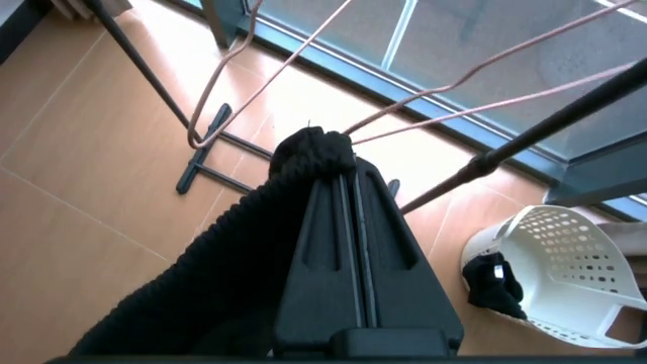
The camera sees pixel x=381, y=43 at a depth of 118 centimetres.
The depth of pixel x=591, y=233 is 99 centimetres.
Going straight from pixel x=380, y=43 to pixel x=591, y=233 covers 92 centimetres.
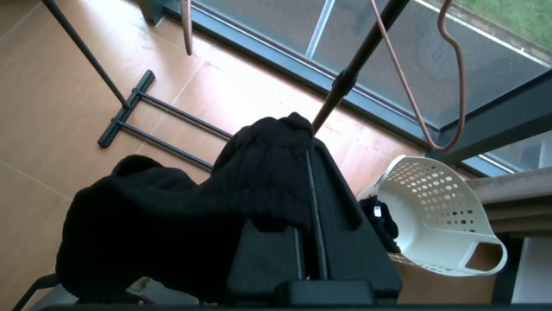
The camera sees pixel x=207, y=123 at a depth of 122 centimetres.
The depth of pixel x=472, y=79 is 101 centimetres.
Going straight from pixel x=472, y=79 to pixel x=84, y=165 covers 153 centimetres.
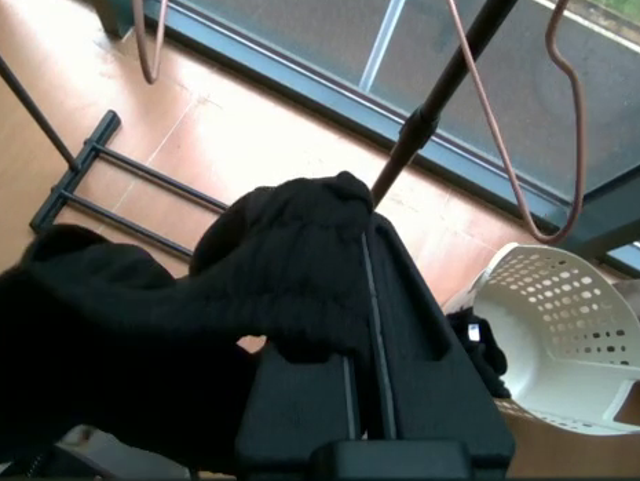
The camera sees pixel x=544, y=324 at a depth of 121 centimetres.
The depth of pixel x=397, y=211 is 133 centimetres.
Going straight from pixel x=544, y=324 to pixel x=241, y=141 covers 98 centimetres.
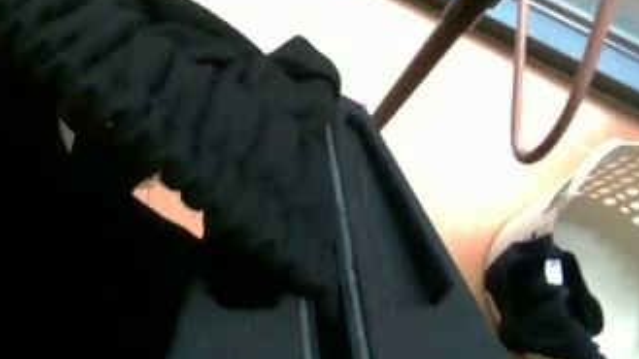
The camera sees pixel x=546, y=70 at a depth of 136 centimetres.
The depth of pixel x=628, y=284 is 124 centimetres.
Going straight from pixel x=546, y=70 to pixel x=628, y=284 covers 45 centimetres.
